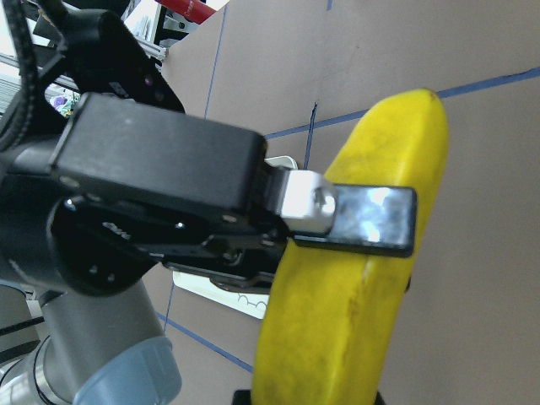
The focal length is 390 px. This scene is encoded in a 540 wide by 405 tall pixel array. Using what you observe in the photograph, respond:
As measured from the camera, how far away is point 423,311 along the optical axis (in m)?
0.42

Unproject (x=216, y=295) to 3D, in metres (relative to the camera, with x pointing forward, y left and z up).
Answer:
(0.739, 0.103, -0.179)

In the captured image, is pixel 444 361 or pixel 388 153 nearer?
pixel 388 153

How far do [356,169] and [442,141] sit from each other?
0.108 ft

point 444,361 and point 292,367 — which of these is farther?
point 444,361

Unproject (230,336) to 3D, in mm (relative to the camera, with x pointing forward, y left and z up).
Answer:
(681, 70, -236)

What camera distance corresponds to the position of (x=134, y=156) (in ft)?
0.38

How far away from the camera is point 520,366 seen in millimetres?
336

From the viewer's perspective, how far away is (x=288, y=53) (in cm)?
73.0

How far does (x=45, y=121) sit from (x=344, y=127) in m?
0.46

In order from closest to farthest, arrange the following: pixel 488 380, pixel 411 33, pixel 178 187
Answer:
pixel 178 187
pixel 488 380
pixel 411 33

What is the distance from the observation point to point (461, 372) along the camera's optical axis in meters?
0.37

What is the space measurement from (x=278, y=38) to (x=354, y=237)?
728 mm

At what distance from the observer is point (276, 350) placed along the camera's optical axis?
12.7cm

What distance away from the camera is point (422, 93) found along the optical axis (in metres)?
0.14

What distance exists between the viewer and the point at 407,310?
1.410 ft

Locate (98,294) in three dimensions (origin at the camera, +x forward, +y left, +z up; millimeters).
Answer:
(164, 73, -39)

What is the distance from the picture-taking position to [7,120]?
16.6cm

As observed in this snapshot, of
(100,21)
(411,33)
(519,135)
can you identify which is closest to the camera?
(100,21)

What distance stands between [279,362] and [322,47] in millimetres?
614

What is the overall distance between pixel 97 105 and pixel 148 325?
7.56 inches

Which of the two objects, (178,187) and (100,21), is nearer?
(178,187)

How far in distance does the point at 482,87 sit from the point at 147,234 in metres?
0.40
